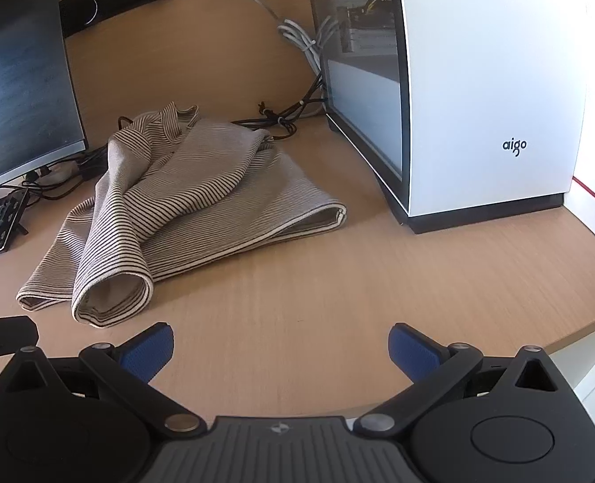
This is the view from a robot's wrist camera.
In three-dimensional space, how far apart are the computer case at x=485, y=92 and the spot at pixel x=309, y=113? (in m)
0.417 m
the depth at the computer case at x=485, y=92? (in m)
0.203 m
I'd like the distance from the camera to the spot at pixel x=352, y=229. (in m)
0.293 m
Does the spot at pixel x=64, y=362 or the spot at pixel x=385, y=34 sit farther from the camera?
The spot at pixel x=385, y=34
